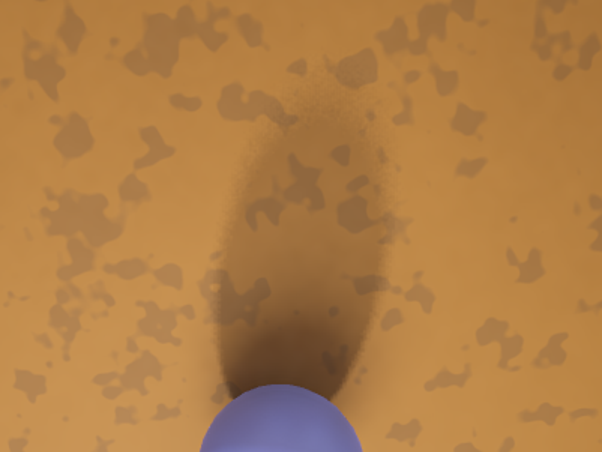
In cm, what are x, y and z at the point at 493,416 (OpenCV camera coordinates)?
(5.5, 5.5, 18.7)

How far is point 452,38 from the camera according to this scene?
0.152 metres

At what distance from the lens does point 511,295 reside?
17.5cm

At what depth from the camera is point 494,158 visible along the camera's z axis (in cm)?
16.2

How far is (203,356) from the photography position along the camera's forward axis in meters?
0.172

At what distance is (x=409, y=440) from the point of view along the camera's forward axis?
187 mm

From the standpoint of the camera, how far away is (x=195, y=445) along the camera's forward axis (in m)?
0.180

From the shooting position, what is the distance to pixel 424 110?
0.156 metres

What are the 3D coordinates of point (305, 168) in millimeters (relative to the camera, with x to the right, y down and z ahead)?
(1, -14, 158)

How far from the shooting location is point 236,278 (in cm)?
16.5

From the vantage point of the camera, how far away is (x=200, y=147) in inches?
6.04
